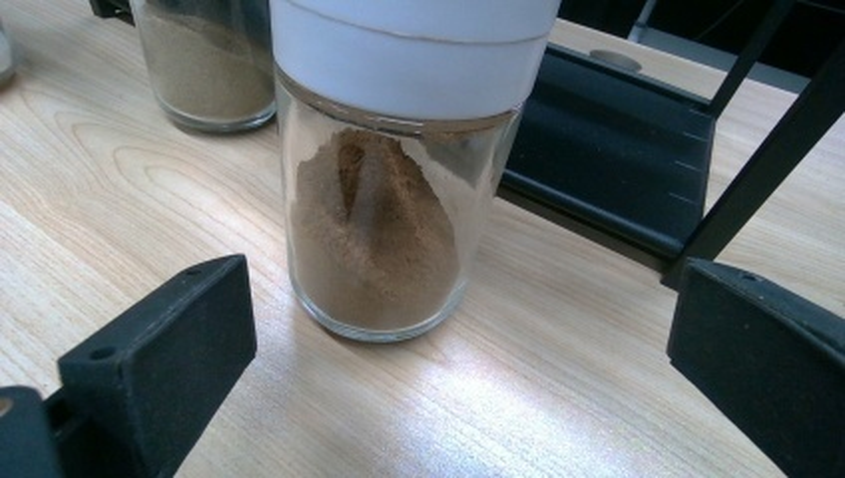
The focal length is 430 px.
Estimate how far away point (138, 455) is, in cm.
5.4
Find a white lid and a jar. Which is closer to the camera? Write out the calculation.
White lid: at (411, 58), depth ≈ 7.4 cm
Jar: at (204, 36), depth ≈ 17.7 cm
Comparison: 7.4 < 17.7
Answer: white lid
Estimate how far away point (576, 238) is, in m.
0.197
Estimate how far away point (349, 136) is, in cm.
8.7
